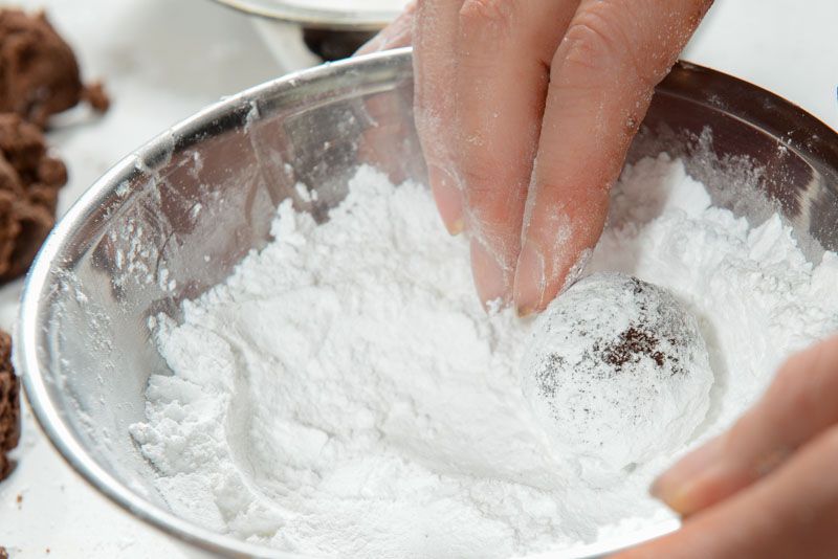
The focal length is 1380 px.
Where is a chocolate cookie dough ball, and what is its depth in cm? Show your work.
Position in the image: (618, 372)
Opposite edges: (578, 282), (654, 455)
Apparent span = sqrt((654 - 578)**2 + (455 - 282)**2) = 189 px
Actual span ~ 3.5 cm
Distance = focal length * actual span / apparent span = 1380 * 3.5 / 189 = 25.6 cm
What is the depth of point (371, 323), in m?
0.29
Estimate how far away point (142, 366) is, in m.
0.27
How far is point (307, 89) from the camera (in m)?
0.30
